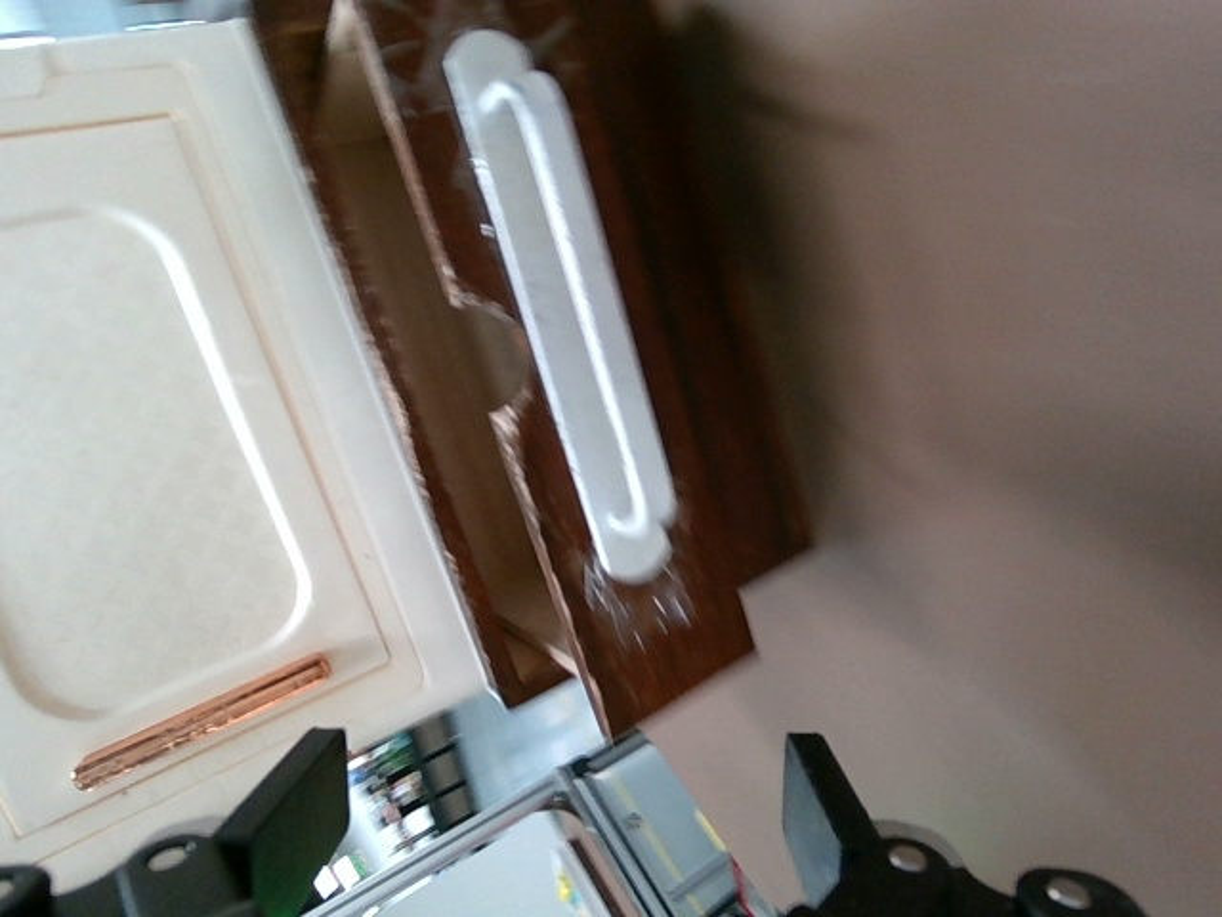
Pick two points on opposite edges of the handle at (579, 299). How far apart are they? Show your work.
True span: about 3.9 cm
Opposite edges: (521, 318), (617, 287)
Span in the image = sqrt((617 - 521)^2 + (318 - 287)^2) = 101 px
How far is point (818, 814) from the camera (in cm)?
12.2
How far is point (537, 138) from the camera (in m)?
0.26
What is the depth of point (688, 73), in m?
0.38
